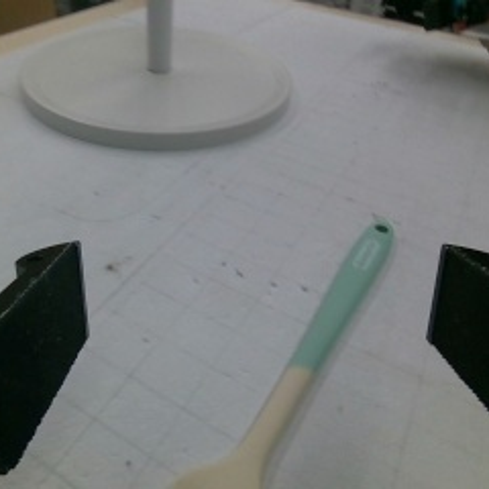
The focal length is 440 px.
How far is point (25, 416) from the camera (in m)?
0.074
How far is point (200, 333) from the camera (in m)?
0.182
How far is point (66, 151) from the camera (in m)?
0.276
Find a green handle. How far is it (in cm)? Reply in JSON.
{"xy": [349, 286], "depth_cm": 20.7}
